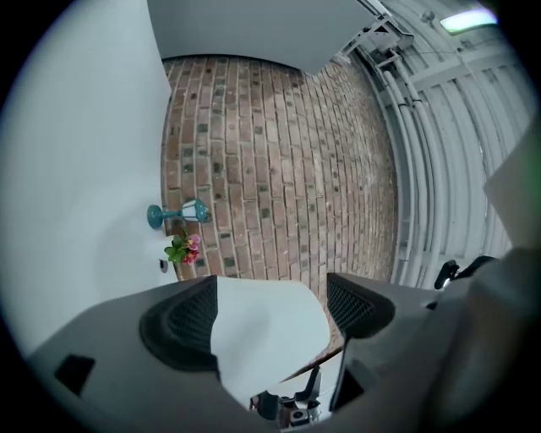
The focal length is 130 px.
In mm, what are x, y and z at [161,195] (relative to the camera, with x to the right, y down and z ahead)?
(-411, -65, 385)

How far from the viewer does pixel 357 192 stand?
71.8cm

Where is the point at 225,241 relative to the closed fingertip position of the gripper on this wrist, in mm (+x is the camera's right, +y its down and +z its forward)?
(-193, 57, 366)

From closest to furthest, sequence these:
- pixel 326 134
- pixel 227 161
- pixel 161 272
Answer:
pixel 161 272
pixel 227 161
pixel 326 134

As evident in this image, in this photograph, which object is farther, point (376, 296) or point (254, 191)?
point (254, 191)

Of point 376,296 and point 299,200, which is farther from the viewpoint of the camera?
point 299,200

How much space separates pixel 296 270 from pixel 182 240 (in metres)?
0.505

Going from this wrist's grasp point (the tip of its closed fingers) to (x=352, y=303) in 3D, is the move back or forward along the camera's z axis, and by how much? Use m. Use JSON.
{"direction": "back", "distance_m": 0.058}

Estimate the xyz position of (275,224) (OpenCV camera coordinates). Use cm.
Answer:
(1.1, 4.8, 54.1)

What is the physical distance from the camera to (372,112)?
2.646 feet

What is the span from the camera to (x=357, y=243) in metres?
0.743

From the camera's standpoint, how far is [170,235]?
0.400m

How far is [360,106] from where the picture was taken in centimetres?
74.2

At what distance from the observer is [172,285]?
56mm

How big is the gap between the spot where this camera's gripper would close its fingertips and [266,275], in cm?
48.7

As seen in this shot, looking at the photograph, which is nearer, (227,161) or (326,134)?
(227,161)

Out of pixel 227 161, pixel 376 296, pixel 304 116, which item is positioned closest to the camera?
pixel 376 296

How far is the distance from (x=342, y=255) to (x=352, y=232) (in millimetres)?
161

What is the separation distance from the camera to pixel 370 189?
0.769 m

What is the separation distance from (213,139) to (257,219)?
14.46 inches

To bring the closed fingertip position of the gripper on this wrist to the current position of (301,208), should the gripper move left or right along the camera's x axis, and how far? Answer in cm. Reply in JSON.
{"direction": "right", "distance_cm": 12.5}

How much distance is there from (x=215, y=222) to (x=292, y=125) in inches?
22.46

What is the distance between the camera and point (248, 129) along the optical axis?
0.481 meters

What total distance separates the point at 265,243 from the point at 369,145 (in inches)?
40.42

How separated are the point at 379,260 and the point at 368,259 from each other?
0.220 metres

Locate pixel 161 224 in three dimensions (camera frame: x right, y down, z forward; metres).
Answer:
(-0.358, 0.036, 0.333)

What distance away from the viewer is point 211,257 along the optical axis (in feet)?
1.511
